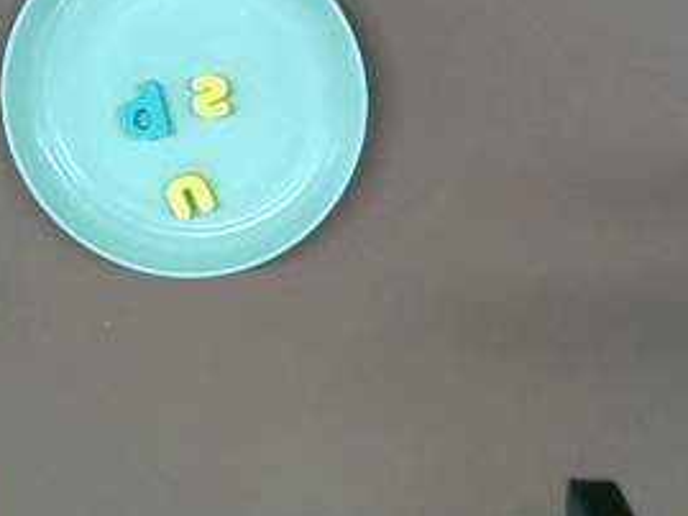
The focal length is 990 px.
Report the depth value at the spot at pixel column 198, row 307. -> 59.8 centimetres
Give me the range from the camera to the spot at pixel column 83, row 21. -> 53.2 centimetres
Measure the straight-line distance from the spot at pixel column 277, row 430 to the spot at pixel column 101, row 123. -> 21.7 centimetres
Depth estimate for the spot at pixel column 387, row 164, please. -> 56.8 centimetres
